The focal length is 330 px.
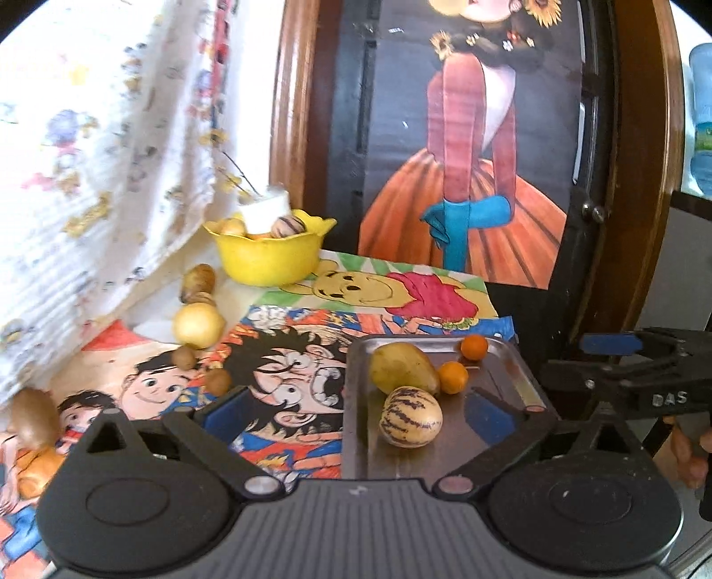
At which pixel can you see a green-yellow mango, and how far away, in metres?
(403, 368), 0.296 metres

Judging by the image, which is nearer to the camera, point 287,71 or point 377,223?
point 287,71

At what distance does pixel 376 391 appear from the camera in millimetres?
326

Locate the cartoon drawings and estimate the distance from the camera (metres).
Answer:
[285,356], 0.367 metres

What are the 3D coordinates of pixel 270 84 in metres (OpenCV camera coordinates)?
(-0.179, -0.453, 0.540)

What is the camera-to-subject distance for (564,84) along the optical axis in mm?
637

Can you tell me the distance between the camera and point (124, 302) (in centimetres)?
35.3

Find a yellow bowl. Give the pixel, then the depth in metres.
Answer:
(267, 258), 0.477 metres

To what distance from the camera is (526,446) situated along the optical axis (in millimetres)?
71

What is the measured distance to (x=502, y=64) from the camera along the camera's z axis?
0.64m

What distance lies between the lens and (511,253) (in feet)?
2.88

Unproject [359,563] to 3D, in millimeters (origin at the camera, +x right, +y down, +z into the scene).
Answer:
(0, 40, 40)

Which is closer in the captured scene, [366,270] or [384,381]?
[384,381]

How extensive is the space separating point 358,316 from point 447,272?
289mm

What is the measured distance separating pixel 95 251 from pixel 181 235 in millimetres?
188

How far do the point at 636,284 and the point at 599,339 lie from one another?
672 millimetres

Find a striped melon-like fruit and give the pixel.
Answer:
(410,422)

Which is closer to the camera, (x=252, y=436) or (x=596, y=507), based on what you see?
(x=596, y=507)

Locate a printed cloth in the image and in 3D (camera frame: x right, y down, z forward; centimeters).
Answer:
(103, 156), at (-25.8, -15.3, 23.0)

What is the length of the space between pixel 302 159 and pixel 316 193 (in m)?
0.22

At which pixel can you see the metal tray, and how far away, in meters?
(503, 356), 0.376 meters

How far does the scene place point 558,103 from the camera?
668mm

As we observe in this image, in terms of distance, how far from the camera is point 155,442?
0.08 meters
